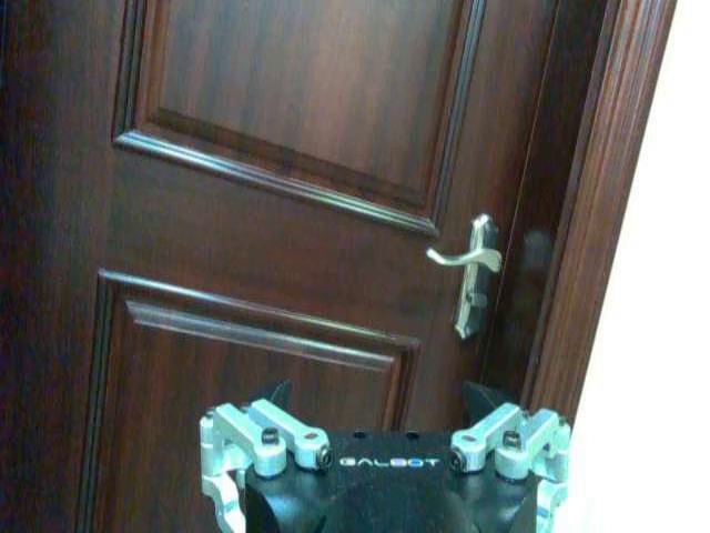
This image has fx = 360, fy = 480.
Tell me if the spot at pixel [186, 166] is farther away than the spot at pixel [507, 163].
no
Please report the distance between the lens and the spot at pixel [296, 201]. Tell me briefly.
49.9 cm.
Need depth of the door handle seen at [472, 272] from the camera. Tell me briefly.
About 55.1 cm from the camera.
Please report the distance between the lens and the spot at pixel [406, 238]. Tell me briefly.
It's roughly 53.6 cm from the lens.
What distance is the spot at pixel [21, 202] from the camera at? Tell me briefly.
About 43.6 cm from the camera.
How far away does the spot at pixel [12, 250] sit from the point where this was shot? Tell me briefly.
The camera is 44.1 cm from the spot at pixel [12, 250].
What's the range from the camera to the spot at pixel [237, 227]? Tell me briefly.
The camera is 48.9 cm from the spot at pixel [237, 227].
